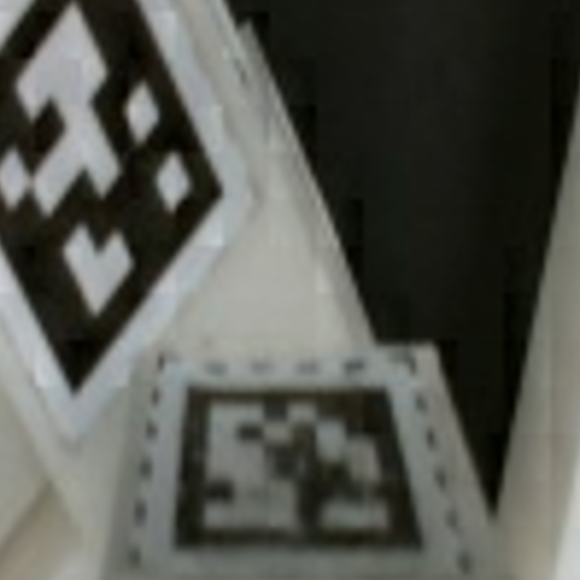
Query: Is the distance from the camera to the point at x=571, y=137 greater than the distance to the point at x=96, y=278? Return a boolean.
Result: true
Query: Is the distance from the camera to the point at x=547, y=547 greater than the distance to the point at x=20, y=120? Return a boolean.
Result: true
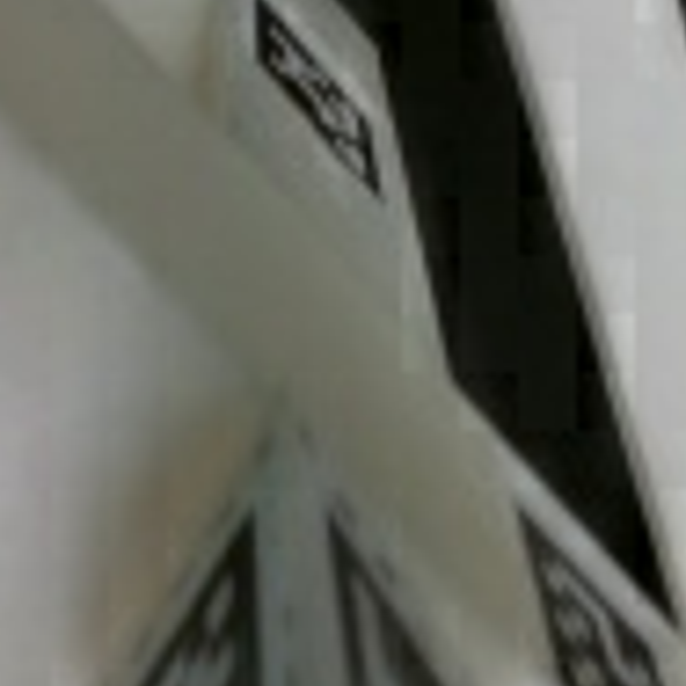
Query: Is the distance from the camera to the point at x=390, y=631 greater than the distance to the point at x=302, y=83? Return a boolean.
Result: false
Query: Is the distance from the camera to the point at x=207, y=441 greater than the distance to the point at x=171, y=18? Return a boolean.
Result: false
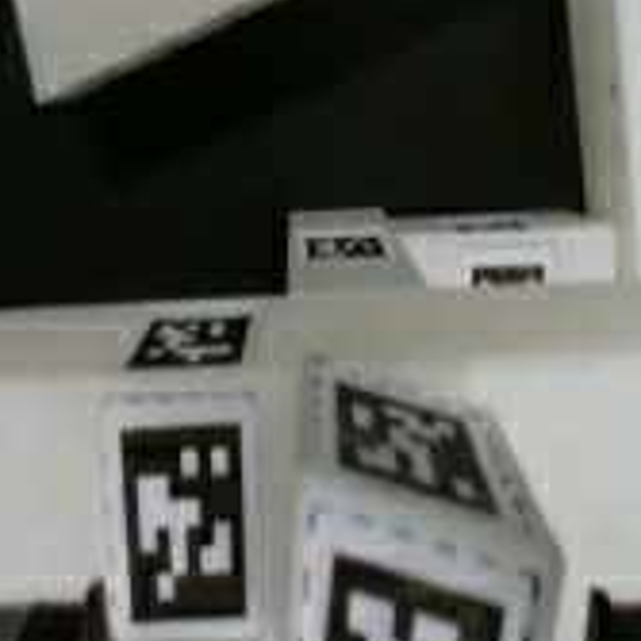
Query: Is the distance from the camera to the point at x=143, y=451 greater than the distance to the point at x=439, y=90? Return a boolean.
Result: false
Query: Is the distance from the camera to the point at x=558, y=32 greater than the distance to the point at x=278, y=493? Return a boolean.
Result: true
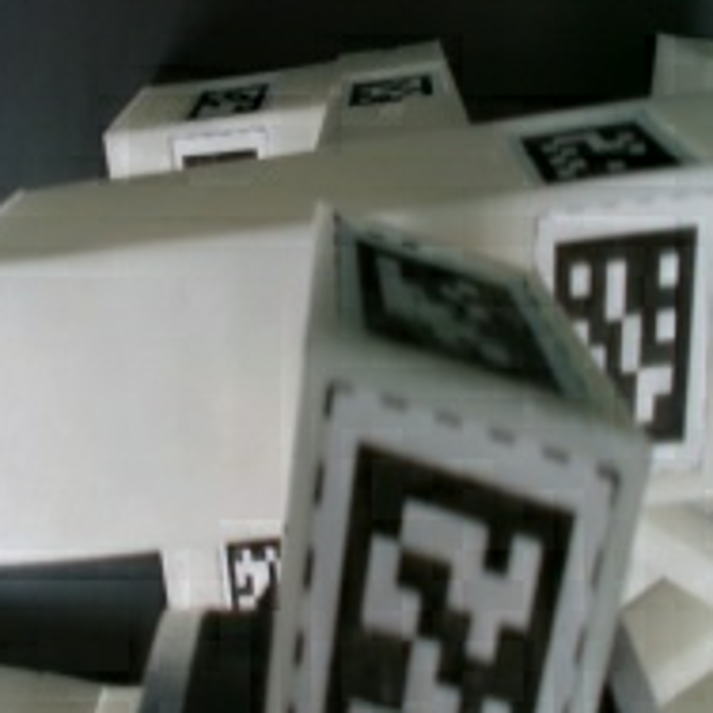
Query: Is the distance from the camera to the point at x=646, y=597 greater than the distance to the point at x=210, y=202? Return a boolean.
Result: true
Query: Is the distance from the camera to the point at x=221, y=513 greater than the distance to the point at x=233, y=566? Return a boolean.
Result: false
